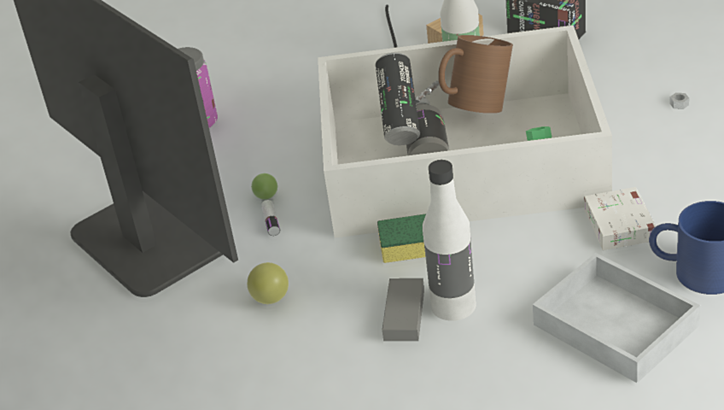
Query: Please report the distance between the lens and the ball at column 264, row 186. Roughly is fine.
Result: The distance between the lens and the ball at column 264, row 186 is 7 ft.
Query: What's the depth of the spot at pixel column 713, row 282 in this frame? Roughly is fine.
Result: Along the camera's viewing axis, the spot at pixel column 713, row 282 is 6 ft out.
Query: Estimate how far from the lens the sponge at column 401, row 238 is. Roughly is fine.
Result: Relative to the camera, the sponge at column 401, row 238 sits at a depth of 6 ft.
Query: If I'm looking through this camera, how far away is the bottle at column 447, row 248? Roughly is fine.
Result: As far as I can tell, the bottle at column 447, row 248 is 6 ft from the camera.
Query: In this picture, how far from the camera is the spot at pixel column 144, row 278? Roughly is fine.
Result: The depth at the spot at pixel column 144, row 278 is 6 ft.
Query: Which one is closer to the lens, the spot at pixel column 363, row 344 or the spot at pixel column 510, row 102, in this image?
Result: Between the spot at pixel column 510, row 102 and the spot at pixel column 363, row 344, the nearer to the camera turns out to be the spot at pixel column 363, row 344.
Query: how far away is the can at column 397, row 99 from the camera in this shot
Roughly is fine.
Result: The photo places the can at column 397, row 99 at a depth of 6 ft.
